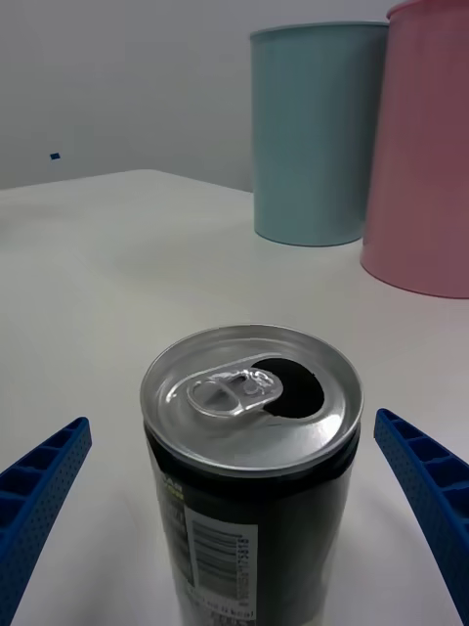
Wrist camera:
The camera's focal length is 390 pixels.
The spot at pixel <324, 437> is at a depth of 7.9 centimeters.
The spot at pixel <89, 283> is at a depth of 39.2 centimeters.
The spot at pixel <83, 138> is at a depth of 134.3 centimeters.
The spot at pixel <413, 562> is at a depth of 15.2 centimeters.
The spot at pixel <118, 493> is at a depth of 18.3 centimeters.
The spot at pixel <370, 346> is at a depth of 28.4 centimeters.
